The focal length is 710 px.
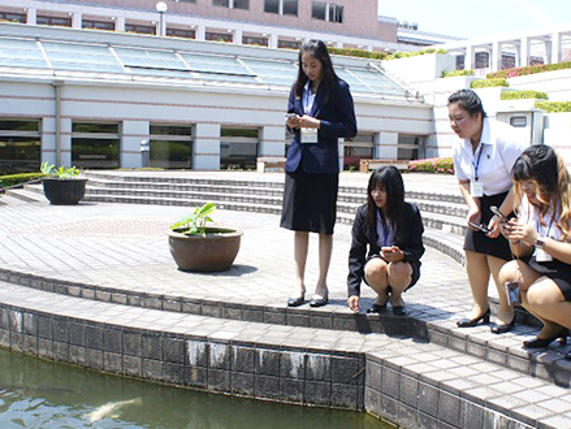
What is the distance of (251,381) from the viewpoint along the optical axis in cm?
528

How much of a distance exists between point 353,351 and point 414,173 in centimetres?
1930

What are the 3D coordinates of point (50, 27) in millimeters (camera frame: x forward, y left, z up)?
(26032, 8526, 6759)

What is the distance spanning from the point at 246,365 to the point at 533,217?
2351mm

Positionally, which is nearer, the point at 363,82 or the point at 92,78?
the point at 92,78

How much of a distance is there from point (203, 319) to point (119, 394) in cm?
97

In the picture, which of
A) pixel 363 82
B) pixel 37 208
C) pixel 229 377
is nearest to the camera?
pixel 229 377

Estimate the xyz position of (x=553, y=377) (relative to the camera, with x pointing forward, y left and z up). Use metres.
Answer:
(4.29, -1.66, -1.01)

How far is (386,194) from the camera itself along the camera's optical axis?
17.2ft

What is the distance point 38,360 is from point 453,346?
3.59m

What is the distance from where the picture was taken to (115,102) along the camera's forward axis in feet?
76.6

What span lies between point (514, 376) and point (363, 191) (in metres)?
9.88

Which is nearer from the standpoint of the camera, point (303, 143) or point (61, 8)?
point (303, 143)

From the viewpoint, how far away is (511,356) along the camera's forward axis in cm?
459

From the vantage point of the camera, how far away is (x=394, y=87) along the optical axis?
97.8 feet

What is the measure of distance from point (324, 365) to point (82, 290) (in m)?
2.86

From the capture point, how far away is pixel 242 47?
29.6 meters

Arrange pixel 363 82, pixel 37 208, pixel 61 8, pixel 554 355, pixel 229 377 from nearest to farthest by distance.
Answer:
pixel 554 355
pixel 229 377
pixel 37 208
pixel 363 82
pixel 61 8

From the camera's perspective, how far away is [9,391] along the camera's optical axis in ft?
17.8

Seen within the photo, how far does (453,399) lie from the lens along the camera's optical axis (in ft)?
14.0

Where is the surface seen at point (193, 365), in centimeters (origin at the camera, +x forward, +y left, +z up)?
(547, 72, -118)

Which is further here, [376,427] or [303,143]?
[303,143]

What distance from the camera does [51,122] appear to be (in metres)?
22.6
